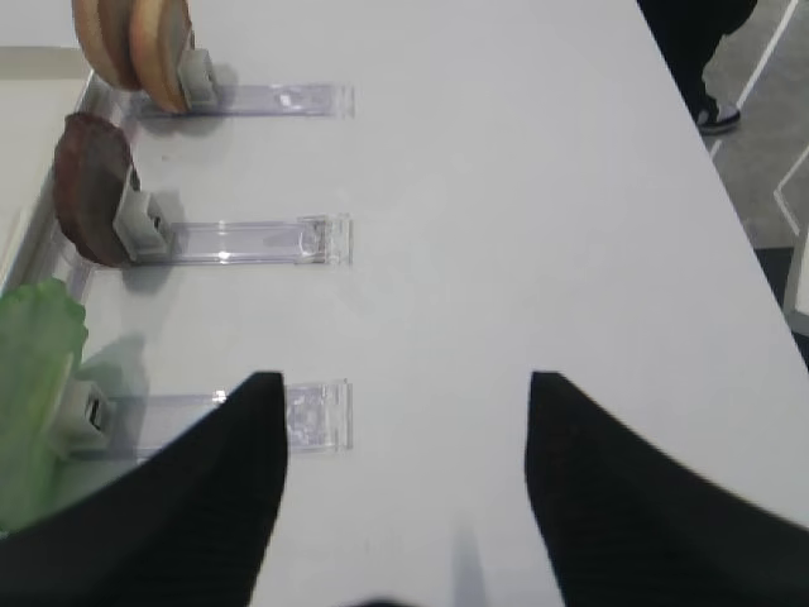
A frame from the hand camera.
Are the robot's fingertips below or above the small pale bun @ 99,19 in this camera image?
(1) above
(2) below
(2) below

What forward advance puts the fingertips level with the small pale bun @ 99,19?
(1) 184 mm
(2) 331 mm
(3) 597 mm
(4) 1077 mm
(2) 331 mm

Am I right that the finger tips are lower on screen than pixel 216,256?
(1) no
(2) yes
(2) yes

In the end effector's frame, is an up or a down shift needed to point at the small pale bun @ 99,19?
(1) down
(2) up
(2) up

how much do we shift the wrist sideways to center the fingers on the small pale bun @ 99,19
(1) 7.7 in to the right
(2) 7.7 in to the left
(2) 7.7 in to the left

